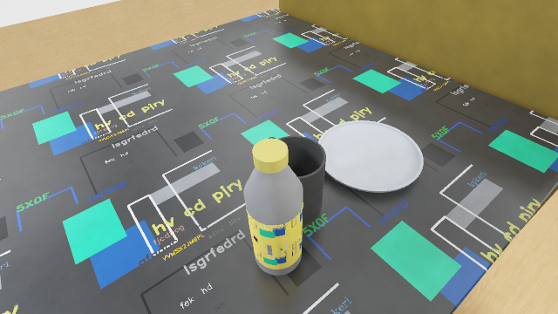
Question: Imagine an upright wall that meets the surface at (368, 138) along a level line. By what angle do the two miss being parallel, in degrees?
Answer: 90°

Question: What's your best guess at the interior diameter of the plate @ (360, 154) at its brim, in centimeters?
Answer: 15 cm

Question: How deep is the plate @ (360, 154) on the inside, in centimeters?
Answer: 1 cm

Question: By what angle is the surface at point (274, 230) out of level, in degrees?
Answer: 90°

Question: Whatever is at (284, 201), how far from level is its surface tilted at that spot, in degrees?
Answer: 65°

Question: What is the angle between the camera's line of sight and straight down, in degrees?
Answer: 47°

